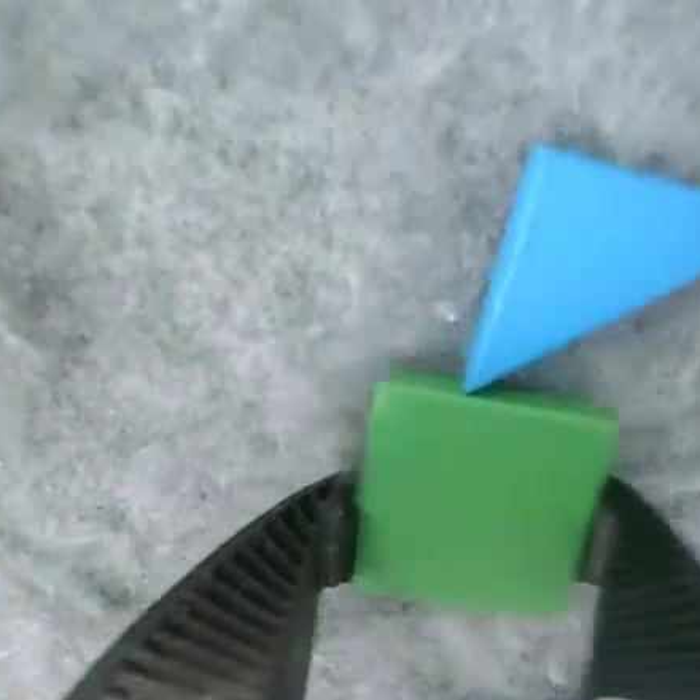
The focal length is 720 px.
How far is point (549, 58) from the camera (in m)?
0.090
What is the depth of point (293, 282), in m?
0.103
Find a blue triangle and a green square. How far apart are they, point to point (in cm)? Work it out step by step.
Blue triangle: pixel (605, 256), depth ≈ 9.4 cm
Green square: pixel (482, 493), depth ≈ 10.9 cm
Offset in the image plane ≈ 3.7 cm
Depth offset = 10.9 − 9.4 = 1.5 cm
Total distance = √(offset in the image plane² + depth offset²) = √(3.7² + 1.5²) = 4.0 cm
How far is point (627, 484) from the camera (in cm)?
11.6
